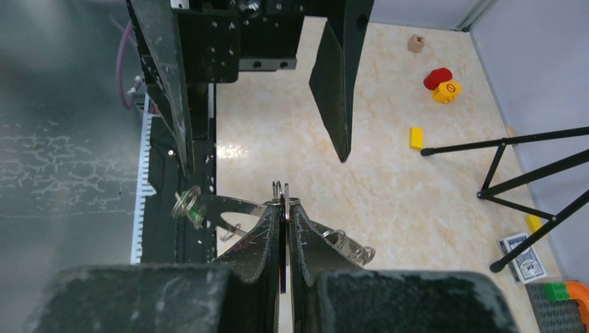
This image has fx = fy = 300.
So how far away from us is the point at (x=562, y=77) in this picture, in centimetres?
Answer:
65.2 cm
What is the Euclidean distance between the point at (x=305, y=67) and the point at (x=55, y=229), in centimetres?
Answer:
55.9 cm
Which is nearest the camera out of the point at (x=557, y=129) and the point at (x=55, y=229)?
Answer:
the point at (x=55, y=229)
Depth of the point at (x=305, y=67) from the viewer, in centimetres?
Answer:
68.4 cm
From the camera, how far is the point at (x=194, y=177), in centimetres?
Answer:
54.0 cm
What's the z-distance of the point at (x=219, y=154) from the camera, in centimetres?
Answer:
56.8 cm
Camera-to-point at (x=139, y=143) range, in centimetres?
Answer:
53.8 cm
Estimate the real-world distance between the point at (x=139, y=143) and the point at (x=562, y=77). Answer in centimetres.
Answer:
88.8 cm
